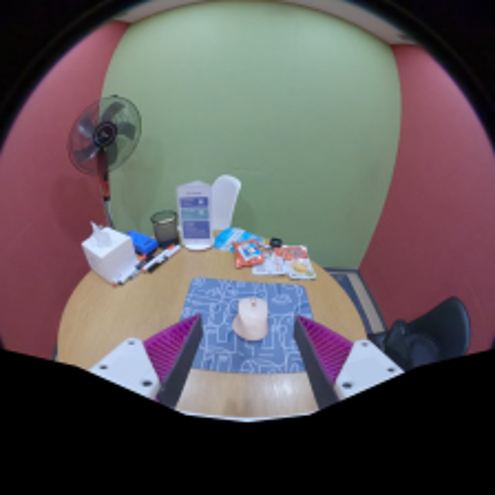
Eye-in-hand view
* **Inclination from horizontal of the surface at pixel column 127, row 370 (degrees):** 30
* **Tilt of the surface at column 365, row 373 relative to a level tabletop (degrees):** 32
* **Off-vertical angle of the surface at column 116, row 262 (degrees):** 1
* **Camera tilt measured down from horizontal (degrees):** 34
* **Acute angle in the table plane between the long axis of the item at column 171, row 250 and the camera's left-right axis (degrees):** 68
